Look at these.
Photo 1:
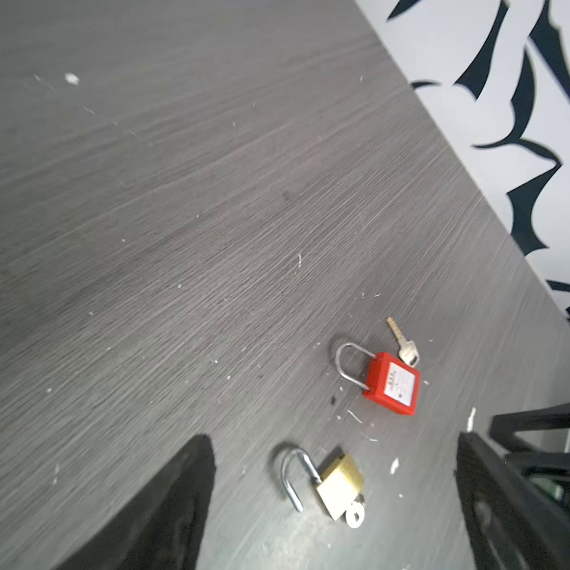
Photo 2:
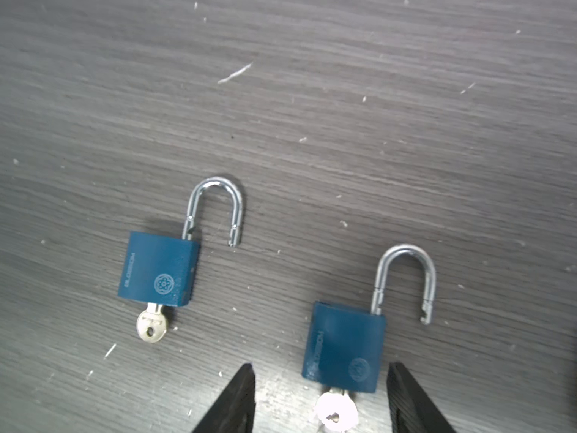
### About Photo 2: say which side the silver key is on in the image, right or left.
left

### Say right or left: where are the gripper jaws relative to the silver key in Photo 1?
left

